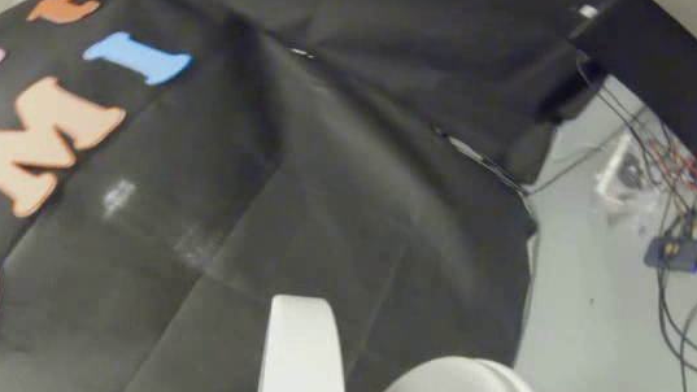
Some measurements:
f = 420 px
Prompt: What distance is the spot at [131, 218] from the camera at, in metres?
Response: 0.738 metres.

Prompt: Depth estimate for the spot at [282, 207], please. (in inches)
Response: 34.9 inches.

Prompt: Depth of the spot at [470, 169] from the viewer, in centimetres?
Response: 117.8 centimetres.

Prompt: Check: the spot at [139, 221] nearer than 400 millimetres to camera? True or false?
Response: False.

